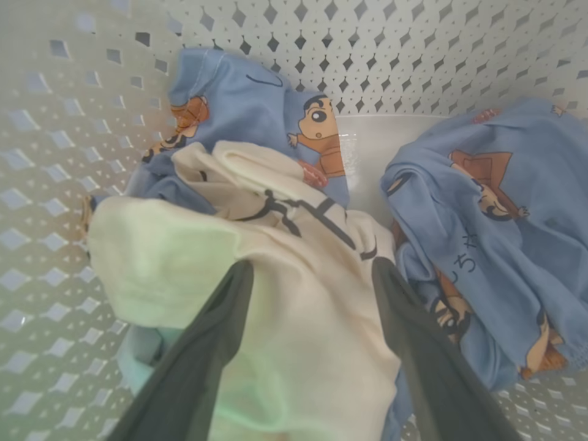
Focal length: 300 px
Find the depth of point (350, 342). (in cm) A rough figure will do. 9
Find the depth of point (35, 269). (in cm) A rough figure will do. 10
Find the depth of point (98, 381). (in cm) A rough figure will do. 11
